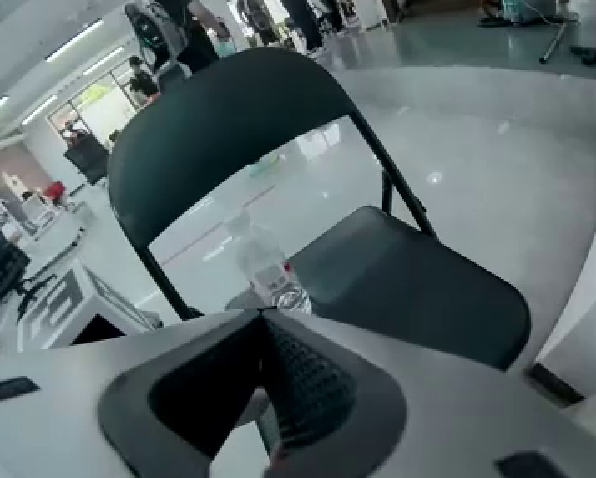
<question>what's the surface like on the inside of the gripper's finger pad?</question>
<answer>It has a dark, bumpy textured grid.</answer>
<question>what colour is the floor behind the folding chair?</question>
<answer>It's a shiny light grey.</answer>
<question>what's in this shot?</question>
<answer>A folding chair with a clear plastic bottle by its seat, seen past the gripper in a bright indoor space with people and equipment in the background.</answer>
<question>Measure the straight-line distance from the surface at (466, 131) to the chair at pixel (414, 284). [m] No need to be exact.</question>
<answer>roughly 1.3 meters</answer>
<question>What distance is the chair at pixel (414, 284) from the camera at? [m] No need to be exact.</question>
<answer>roughly 0.4 meters</answer>
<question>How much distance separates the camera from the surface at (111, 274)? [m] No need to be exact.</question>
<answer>roughly 1.7 meters</answer>
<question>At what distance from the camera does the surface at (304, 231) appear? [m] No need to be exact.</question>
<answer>roughly 1.3 meters</answer>
